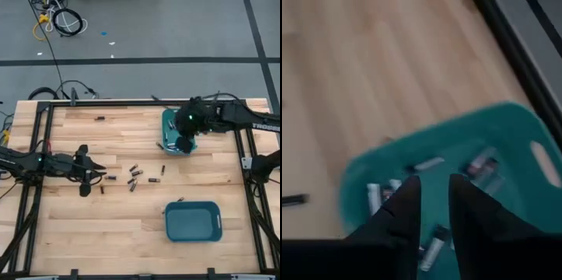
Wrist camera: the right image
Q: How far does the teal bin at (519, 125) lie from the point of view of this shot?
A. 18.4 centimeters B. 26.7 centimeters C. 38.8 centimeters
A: B
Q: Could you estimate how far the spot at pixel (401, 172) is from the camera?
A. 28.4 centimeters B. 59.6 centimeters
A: A
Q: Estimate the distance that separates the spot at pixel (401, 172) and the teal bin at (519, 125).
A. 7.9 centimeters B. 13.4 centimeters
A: B
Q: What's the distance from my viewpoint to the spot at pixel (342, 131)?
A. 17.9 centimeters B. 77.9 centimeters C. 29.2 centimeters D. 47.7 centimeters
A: C
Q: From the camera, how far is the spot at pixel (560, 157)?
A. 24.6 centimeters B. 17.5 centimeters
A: A
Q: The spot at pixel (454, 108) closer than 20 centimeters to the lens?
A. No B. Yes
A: A
